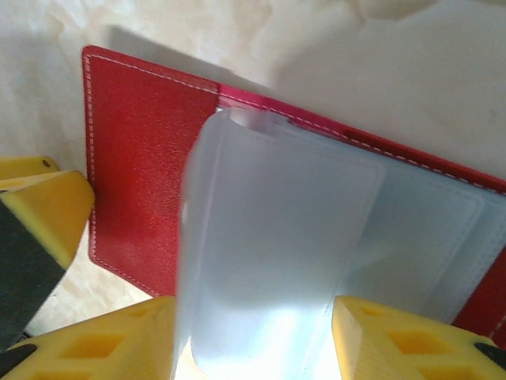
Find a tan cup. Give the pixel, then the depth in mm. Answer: There isn't a tan cup in this view.
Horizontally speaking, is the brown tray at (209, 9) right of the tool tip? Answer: No brown tray in view, so I can't say.
